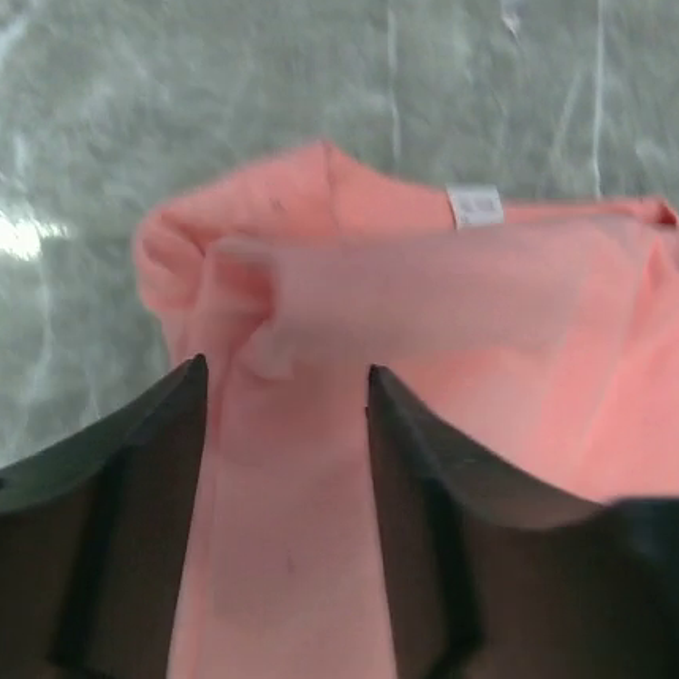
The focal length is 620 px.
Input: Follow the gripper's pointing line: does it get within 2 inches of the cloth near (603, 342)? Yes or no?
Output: no
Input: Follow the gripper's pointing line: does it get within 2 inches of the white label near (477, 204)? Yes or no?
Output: no
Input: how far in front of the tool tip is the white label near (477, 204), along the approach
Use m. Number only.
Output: 0.103
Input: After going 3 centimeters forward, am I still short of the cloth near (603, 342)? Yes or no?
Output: yes
